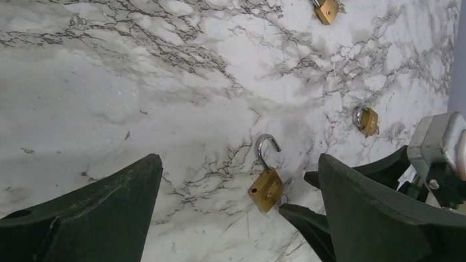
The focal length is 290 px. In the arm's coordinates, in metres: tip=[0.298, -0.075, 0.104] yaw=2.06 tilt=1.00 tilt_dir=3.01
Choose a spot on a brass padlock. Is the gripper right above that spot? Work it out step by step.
Brass padlock: at (366, 120)
Spot straight below the gripper: (160, 138)
Gap right in the picture ≈ 0.316 m
Gap up in the picture ≈ -0.007 m, ignoring height (the point only appears above the landing spot because of the viewpoint)
Picture right, in the arm's axes = (cos(yaw), sin(yaw)) = (cos(2.06), sin(2.06)) = (-0.470, 0.883)
Picture up, in the arm's axes = (-sin(yaw), cos(yaw)) = (-0.883, -0.470)
Move = gap right * picture right + gap up * picture up = 0.316 * (-0.470, 0.883) + (-0.007) * (-0.883, -0.470) = (-0.142, 0.282) m
Goal = tip + move = (0.298, -0.075) + (-0.142, 0.282) = (0.156, 0.207) m
Distance to move = sqrt((-0.142)^2 + 0.282^2) = 0.316 m
Lined up (within 0.02 m)? 0.316 >= 0.02, so no
